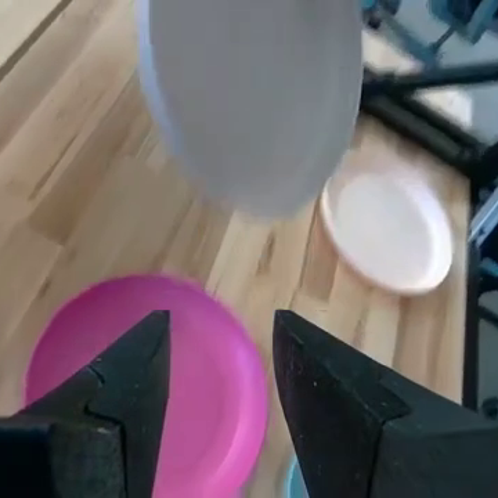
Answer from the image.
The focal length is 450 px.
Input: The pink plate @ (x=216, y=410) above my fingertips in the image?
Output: No.
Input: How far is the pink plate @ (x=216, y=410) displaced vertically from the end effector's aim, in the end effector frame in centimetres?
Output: 20.2 centimetres down.
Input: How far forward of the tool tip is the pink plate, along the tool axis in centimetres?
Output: Approximately 21.8 centimetres.
